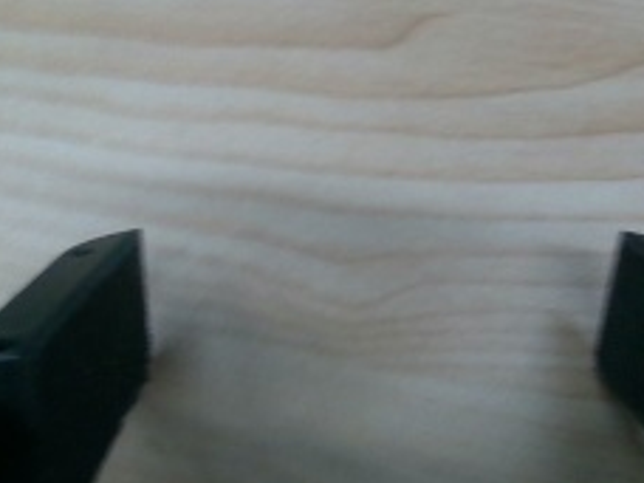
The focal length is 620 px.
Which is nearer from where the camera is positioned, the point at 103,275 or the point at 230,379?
the point at 103,275

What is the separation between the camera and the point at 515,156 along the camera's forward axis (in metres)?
0.13

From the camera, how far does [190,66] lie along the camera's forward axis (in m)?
0.14

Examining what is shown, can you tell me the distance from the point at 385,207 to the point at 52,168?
69 millimetres

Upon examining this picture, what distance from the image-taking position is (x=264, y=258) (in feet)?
0.38

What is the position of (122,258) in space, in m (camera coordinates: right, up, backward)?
(-0.028, -0.002, -0.085)

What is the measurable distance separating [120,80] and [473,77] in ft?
0.26

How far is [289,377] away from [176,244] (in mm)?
34

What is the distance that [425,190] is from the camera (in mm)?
123

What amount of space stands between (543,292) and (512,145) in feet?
0.11

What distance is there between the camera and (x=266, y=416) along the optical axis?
0.338 feet

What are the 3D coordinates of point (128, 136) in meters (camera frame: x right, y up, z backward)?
(-0.041, 0.022, -0.129)

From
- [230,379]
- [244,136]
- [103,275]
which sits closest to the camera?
[103,275]

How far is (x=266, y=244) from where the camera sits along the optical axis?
0.12 meters

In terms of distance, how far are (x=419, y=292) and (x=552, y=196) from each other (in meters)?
0.04

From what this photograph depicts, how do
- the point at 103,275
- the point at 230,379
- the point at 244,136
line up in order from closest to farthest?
the point at 103,275 < the point at 230,379 < the point at 244,136

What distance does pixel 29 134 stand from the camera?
129mm

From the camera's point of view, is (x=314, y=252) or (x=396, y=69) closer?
(x=314, y=252)

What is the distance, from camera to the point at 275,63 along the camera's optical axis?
5.43 inches

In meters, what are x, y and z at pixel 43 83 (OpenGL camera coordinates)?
(-0.062, 0.035, -0.135)

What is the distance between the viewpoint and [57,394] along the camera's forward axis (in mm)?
67

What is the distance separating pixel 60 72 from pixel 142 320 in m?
0.07

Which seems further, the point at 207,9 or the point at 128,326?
the point at 207,9
